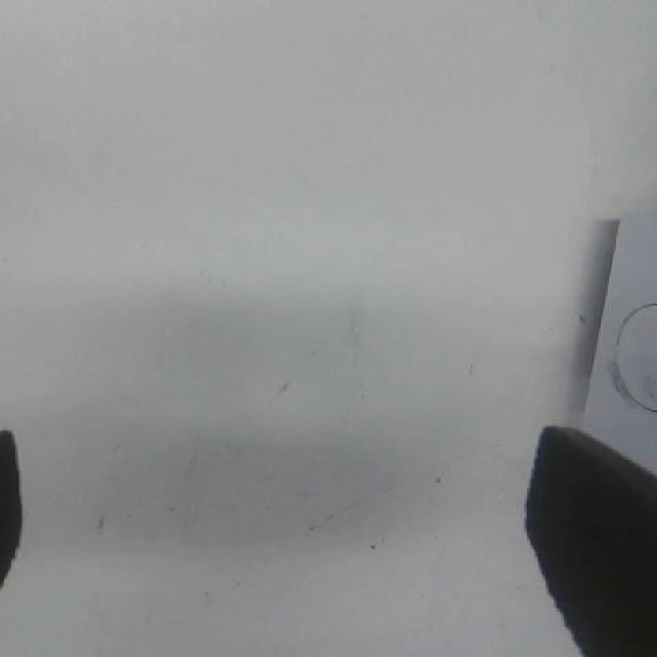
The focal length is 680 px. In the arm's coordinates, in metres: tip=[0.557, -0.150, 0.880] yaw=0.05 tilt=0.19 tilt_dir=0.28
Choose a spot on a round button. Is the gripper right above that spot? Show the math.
Round button: pixel (656, 352)
Spot straight below the gripper: (200, 280)
Error right in the picture ≈ 0.144 m
Error up in the picture ≈ -0.018 m
Picture right, in the arm's axes = (cos(yaw), sin(yaw)) = (cos(0.05), sin(0.05)) = (0.999, 0.050)
Picture up, in the arm's axes = (-sin(yaw), cos(yaw)) = (-0.050, 0.999)
Move = error right × picture right + error up × picture up = 0.144 × (0.999, 0.050) + (-0.018) × (-0.050, 0.999) = (0.145, -0.011) m
Goal = tip + move = (0.557, -0.150) + (0.145, -0.011) = (0.702, -0.161) m
Length of the move = √(0.145² + (-0.011)²) = 0.145 m
Lined up (within 0.02 m)? 0.145 ≥ 0.02, so no
